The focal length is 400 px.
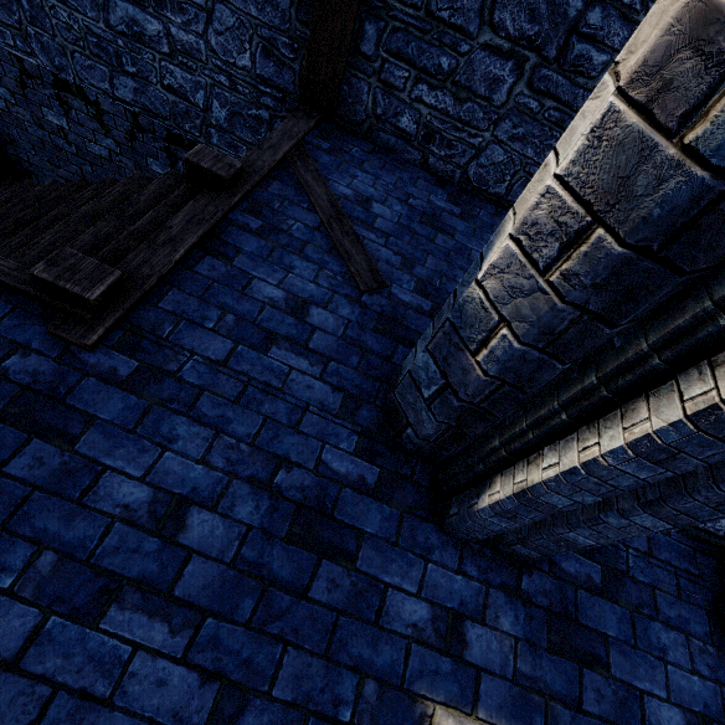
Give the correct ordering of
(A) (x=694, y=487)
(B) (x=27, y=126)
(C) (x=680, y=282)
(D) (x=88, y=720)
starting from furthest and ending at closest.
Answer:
(B) (x=27, y=126) > (D) (x=88, y=720) > (A) (x=694, y=487) > (C) (x=680, y=282)

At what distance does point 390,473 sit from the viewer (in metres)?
2.36

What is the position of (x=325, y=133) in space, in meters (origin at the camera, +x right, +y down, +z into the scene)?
(-0.38, -2.41, 4.14)

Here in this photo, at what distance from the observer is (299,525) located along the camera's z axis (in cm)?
207

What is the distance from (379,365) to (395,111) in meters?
2.91

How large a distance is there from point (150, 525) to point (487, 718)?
1.80 meters

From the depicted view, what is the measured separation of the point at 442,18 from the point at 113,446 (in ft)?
13.5

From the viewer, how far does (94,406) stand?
2.10 meters

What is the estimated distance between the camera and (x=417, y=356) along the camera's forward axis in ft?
6.84

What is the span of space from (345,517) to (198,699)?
928mm

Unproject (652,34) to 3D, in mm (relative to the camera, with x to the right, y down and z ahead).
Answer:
(738, -834, 973)

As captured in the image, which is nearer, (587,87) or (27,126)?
(587,87)

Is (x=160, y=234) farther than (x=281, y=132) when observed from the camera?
No

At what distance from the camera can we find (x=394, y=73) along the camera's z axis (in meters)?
3.78

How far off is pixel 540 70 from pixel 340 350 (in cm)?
310

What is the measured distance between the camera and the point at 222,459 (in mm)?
2134

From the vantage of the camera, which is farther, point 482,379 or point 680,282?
point 482,379

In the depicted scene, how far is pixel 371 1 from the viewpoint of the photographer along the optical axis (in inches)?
135

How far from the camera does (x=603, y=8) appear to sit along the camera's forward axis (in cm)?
299

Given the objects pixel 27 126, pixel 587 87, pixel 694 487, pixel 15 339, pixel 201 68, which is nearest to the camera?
pixel 694 487

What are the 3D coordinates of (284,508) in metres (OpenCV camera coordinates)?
(-0.40, 0.76, 2.09)

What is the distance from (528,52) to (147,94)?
4290 mm

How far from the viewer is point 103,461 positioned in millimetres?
1978
